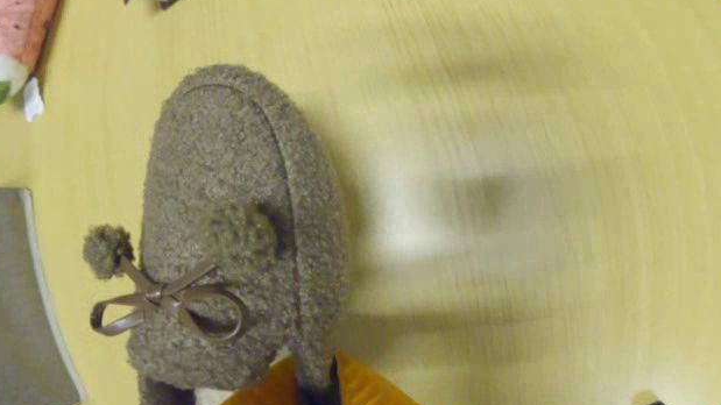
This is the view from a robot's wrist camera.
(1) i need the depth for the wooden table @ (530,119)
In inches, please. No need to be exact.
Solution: about 8in
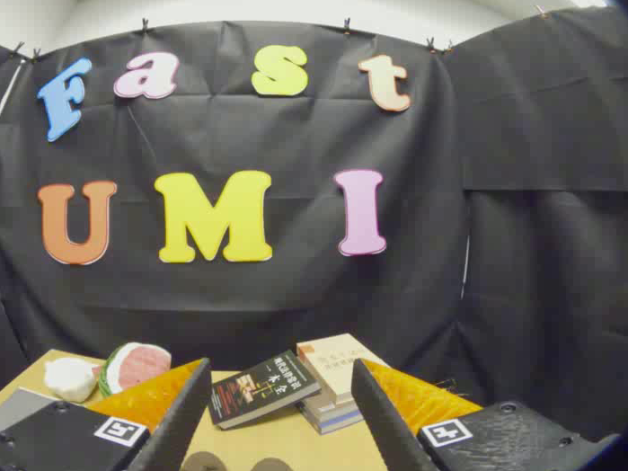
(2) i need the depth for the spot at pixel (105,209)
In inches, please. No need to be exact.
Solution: about 30in
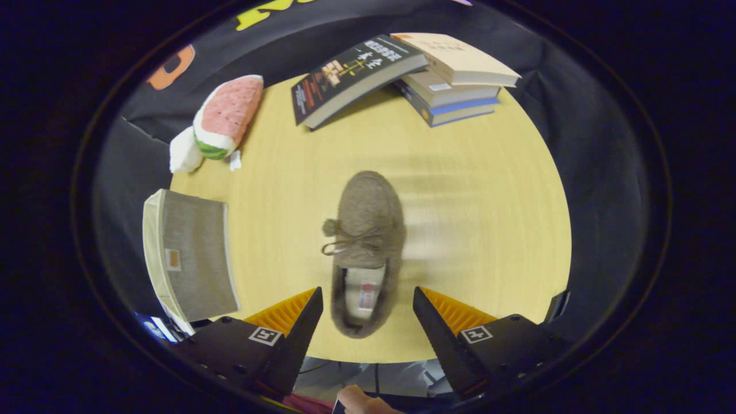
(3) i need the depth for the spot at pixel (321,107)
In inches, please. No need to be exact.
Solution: about 10in
